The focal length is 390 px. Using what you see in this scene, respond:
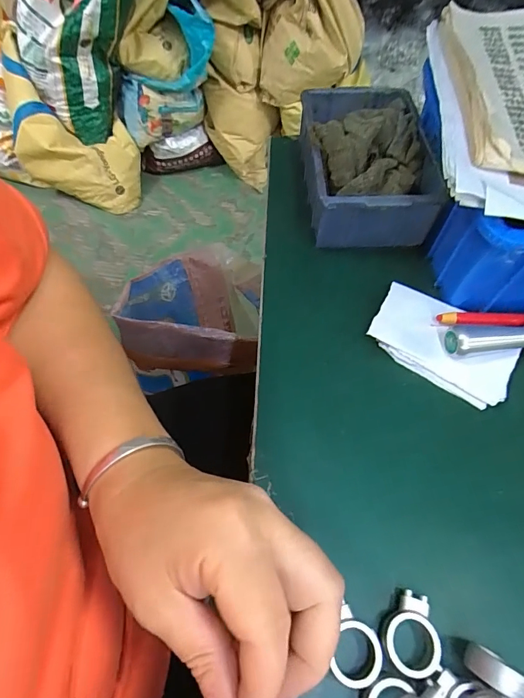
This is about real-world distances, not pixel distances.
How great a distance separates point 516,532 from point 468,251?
0.17 m

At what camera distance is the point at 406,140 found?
0.30m

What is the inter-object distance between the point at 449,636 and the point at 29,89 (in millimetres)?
1665

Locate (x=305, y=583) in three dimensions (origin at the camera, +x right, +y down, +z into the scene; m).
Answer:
(0.016, 0.089, 0.149)

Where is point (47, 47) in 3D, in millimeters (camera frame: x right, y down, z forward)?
(-650, -913, 1191)

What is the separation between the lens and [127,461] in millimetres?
187

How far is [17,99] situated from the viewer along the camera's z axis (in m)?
1.29

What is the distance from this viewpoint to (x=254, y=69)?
125.9 cm

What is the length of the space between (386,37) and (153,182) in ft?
3.09

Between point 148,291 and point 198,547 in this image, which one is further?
point 148,291

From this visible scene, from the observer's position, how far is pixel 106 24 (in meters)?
1.24

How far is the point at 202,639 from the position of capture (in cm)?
15.0

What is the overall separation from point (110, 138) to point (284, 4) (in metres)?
0.67

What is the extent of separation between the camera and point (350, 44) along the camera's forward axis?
1107 mm

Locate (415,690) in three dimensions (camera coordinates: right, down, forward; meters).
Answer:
(0.069, 0.154, 0.178)

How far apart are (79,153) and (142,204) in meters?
0.24

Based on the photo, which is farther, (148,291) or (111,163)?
(111,163)

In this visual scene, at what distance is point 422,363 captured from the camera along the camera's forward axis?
26.2 centimetres

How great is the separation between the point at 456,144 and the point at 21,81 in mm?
1534

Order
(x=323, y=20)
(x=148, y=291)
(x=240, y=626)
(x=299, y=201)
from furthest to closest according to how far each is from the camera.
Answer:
(x=323, y=20), (x=148, y=291), (x=299, y=201), (x=240, y=626)

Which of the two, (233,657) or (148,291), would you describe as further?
(148,291)

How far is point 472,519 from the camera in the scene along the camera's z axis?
22.7 cm

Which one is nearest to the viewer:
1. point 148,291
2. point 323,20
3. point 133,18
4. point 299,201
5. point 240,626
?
point 240,626
